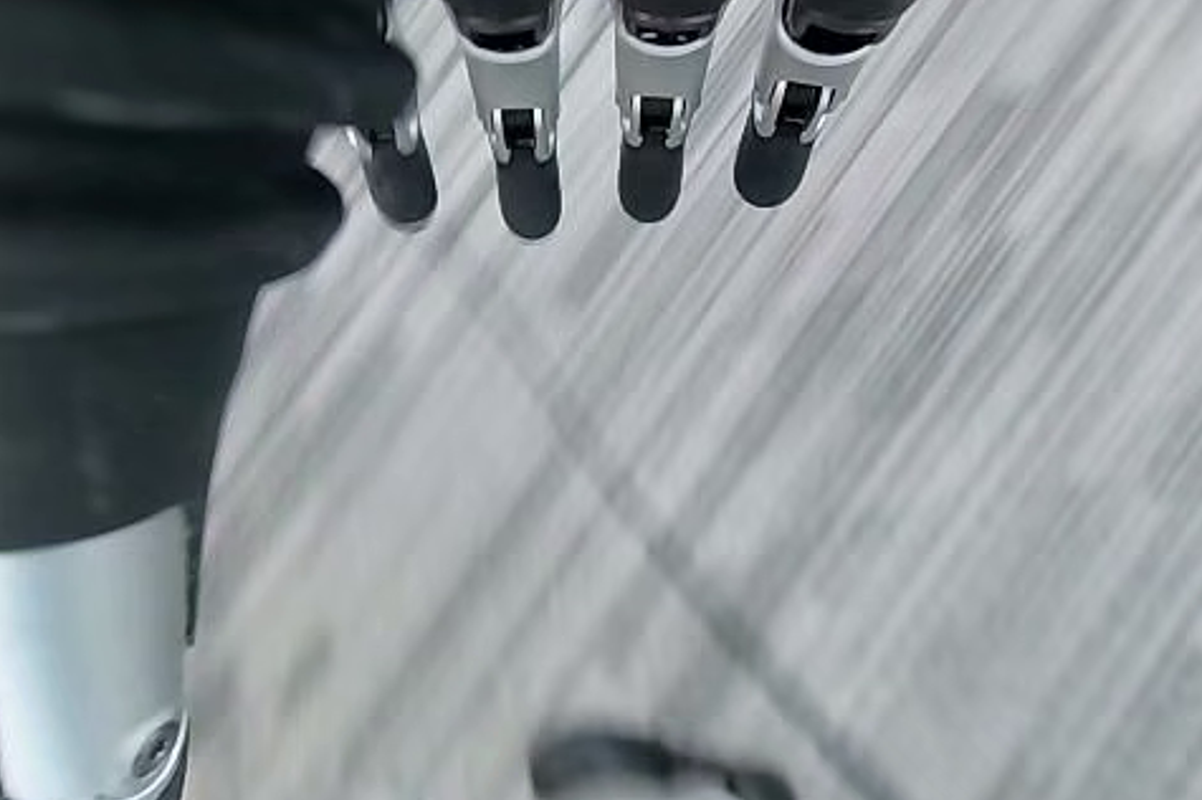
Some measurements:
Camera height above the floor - 59.5 cm
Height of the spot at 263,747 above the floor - 0.0 cm
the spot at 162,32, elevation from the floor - 55.6 cm
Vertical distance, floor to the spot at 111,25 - 55.8 cm
